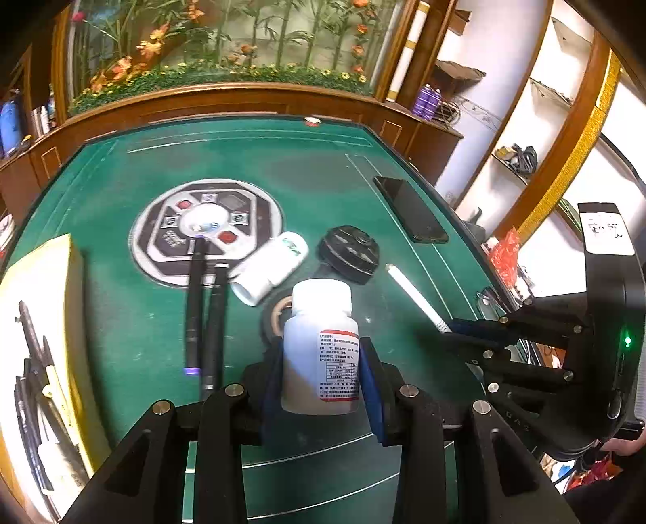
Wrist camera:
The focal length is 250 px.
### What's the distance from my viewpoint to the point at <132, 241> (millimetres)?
231 mm

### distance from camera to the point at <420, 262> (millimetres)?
311 mm

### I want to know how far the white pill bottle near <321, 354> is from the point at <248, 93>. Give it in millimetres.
1270 mm

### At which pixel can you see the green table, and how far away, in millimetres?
<282, 168>, 377 mm

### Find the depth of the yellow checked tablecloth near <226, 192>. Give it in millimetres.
Yellow checked tablecloth not visible

